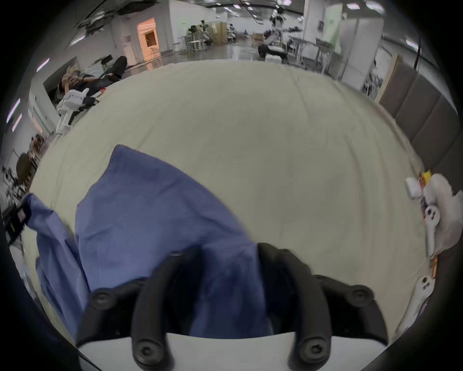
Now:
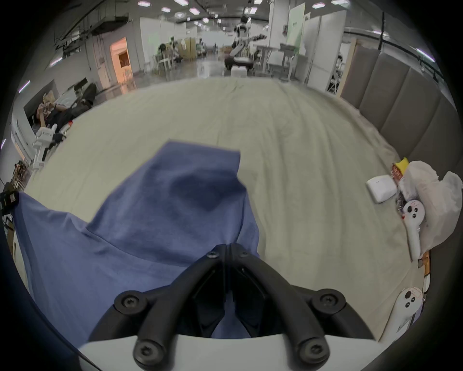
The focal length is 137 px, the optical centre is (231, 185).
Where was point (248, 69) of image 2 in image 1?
[282, 59]
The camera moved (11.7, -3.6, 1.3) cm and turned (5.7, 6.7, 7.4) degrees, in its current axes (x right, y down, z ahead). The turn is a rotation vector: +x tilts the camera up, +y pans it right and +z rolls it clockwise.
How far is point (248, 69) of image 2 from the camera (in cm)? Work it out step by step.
Same point in image 1: (282, 59)
Lens distortion: too large to triangulate
Estimated depth ≈ 242.0 cm
